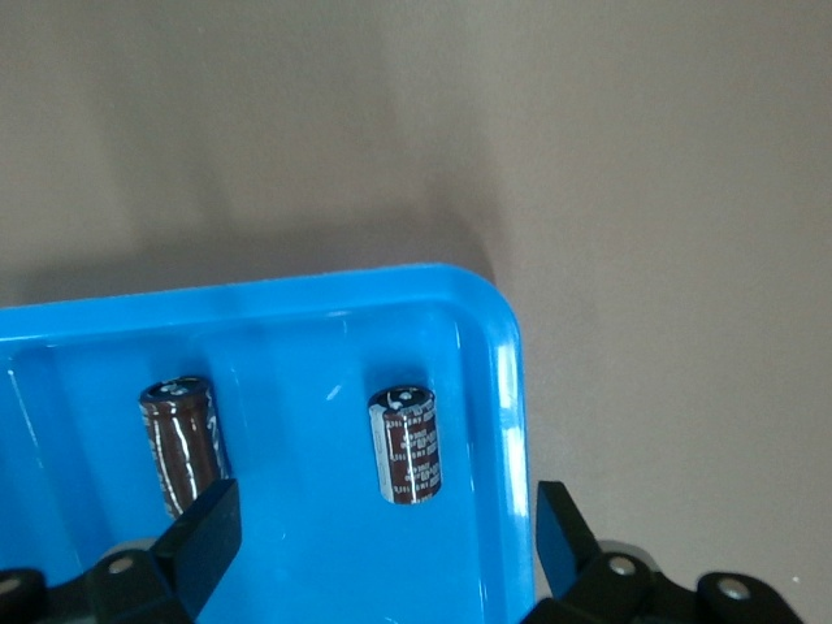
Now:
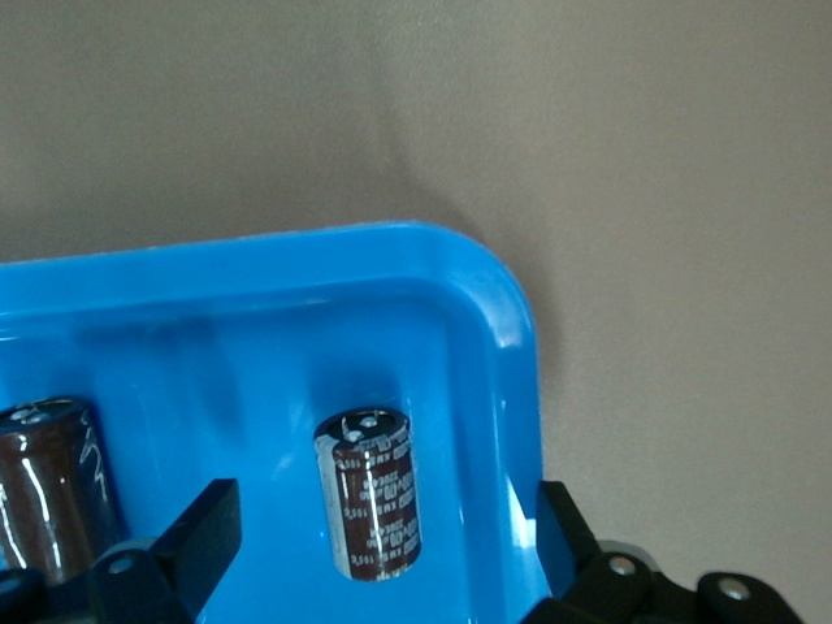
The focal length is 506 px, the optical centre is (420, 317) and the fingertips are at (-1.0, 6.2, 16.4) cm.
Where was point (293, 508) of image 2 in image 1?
[350, 456]
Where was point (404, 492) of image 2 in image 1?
[431, 443]
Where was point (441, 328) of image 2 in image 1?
[457, 330]
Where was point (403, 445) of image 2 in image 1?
[430, 411]
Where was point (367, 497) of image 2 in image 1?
[405, 446]
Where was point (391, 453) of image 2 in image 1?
[422, 416]
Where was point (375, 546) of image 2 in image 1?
[410, 480]
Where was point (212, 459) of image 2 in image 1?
[292, 421]
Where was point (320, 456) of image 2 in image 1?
[373, 419]
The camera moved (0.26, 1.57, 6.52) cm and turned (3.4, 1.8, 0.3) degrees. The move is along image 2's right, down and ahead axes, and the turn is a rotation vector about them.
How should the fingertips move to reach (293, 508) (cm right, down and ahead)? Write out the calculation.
Same point in image 1: (350, 456)
Lens distortion: small
With the camera's turn undone = (350, 456) rotated by (-3.4, -1.8, -0.3) degrees = (333, 490)
Parallax in x = 333 - 293 = 40 px
Pixels from centre = 333 - 420 = -87 px
Depth = (focal length × move right - pixels from centre × move ahead) / parallax = (506 × 0.26 - (-87) × 6.52) / 40 = (131.56 - (-567.24)) / 40 = 698.8 / 40 = 17.5 cm
Right of the camera = (x - centre x) × depth / focal length = (293 - 420) × 17.5 / 506 = -4.4 cm
Down from the camera = (y - centre y) × depth / focal length = (508 - 317) × 17.5 / 506 = 6.6 cm
From the fingertips = (right, down, depth) - fingertips = (-4.4, 6.6, 17.5) - (-1.0, 6.2, 16.4) = (-3.4, 0.4, 1.1) cm
Between the fingers? maybe
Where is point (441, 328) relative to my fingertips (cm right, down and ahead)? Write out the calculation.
Same point in image 1: (457, 330)
Lens distortion: small
With the camera's turn undone = (457, 330) rotated by (-3.4, -1.8, -0.3) degrees = (441, 360)
Parallax in y = 360 - 328 = 32 px
Pixels from centre = 360 - 317 = 43 px
Depth = (focal length × move down - pixels from centre × move ahead) / parallax = (506 × 1.57 - 43 × 6.52) / 32 = (794.42 - 280.36) / 32 = 514.06 / 32 = 16.1 cm
Right of the camera = (x - centre x) × depth / focal length = (441 - 420) × 16.1 / 506 = 0.7 cm
Down from the camera = (y - centre y) × depth / focal length = (328 - 317) × 16.1 / 506 = 0.4 cm
From the fingertips = (right, down, depth) - fingertips = (0.7, 0.4, 16.1) - (-1.0, 6.2, 16.4) = (1.7, -5.8, -0.3) cm
Between the fingers? no
